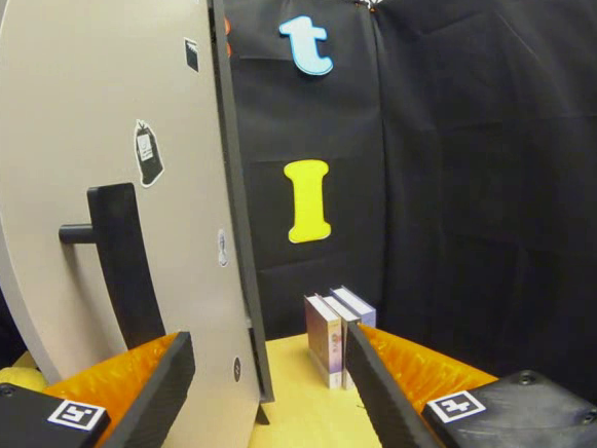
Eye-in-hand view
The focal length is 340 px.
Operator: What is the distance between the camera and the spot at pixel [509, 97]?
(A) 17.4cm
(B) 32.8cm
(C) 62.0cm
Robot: (C) 62.0cm
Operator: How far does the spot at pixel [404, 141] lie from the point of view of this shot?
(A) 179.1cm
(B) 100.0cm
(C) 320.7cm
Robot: (B) 100.0cm
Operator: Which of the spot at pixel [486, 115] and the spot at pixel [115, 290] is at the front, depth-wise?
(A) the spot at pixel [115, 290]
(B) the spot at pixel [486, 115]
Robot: (A) the spot at pixel [115, 290]
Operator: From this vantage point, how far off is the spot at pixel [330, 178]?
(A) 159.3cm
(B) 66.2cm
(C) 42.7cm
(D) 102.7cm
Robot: (D) 102.7cm
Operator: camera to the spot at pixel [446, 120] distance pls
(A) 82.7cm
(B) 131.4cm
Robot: (A) 82.7cm
